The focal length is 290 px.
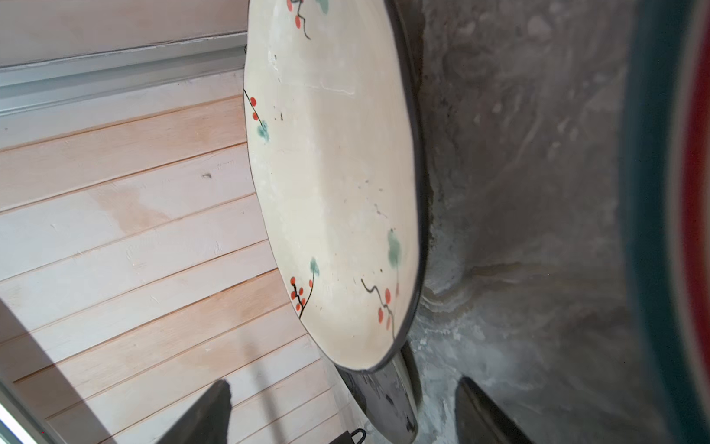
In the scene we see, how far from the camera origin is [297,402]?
550 mm

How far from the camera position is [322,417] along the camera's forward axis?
1.931 feet

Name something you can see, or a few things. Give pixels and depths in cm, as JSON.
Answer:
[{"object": "cream plate", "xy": [332, 177], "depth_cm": 15.4}]

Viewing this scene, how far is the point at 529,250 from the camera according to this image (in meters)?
0.087

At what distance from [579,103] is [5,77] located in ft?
1.372

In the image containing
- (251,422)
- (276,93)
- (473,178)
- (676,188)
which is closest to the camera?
(676,188)

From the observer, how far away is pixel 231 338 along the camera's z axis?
1.500ft

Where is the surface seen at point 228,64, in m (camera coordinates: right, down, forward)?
(-0.153, -0.177, 0.347)

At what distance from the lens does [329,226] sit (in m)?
0.171

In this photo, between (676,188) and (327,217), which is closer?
(676,188)

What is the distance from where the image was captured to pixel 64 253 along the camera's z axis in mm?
330

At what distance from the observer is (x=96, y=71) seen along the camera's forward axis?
0.913 feet

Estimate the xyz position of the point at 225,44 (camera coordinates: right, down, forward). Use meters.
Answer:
(-0.148, -0.189, 0.329)

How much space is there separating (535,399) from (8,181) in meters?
0.484

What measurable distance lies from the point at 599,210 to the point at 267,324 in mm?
489

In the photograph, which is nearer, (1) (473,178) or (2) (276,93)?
(1) (473,178)

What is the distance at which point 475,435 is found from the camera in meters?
0.081

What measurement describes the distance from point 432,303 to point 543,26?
0.107 metres
